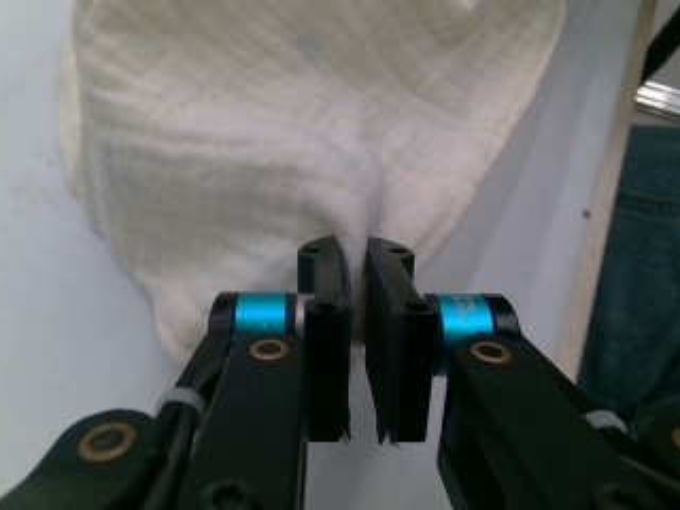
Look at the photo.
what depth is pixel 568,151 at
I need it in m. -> 0.195m.
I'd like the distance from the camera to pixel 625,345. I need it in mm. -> 268mm.
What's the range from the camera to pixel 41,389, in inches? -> 5.6in.
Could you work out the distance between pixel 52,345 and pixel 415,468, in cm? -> 12.4cm.
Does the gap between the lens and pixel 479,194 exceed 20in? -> No.
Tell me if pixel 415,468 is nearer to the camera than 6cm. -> No.
